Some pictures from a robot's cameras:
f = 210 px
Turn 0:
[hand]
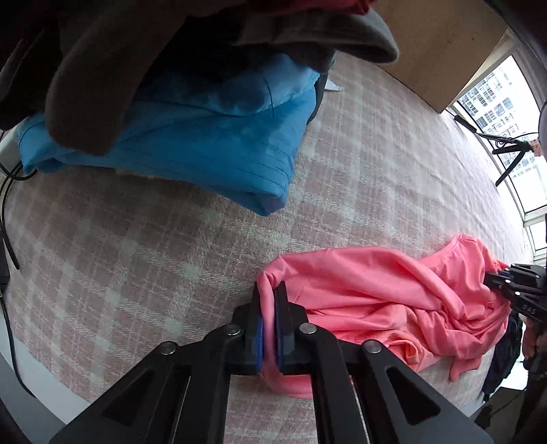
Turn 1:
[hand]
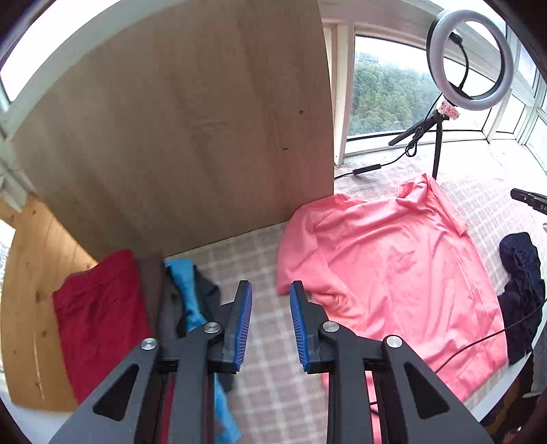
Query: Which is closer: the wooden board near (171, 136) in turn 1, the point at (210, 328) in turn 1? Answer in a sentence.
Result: The point at (210, 328) in turn 1 is closest.
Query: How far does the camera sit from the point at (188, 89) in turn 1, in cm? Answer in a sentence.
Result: That's 20.5 cm.
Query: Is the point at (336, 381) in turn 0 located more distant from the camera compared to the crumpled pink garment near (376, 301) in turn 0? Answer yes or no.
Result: no
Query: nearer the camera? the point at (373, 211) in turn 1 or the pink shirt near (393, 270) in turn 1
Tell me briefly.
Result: Should be the pink shirt near (393, 270) in turn 1.
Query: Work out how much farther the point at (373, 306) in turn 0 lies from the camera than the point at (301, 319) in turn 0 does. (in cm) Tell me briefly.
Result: Roughly 3.5 cm farther from the camera.
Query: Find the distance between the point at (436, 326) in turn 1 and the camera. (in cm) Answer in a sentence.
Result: The point at (436, 326) in turn 1 sits about 22.2 cm away.
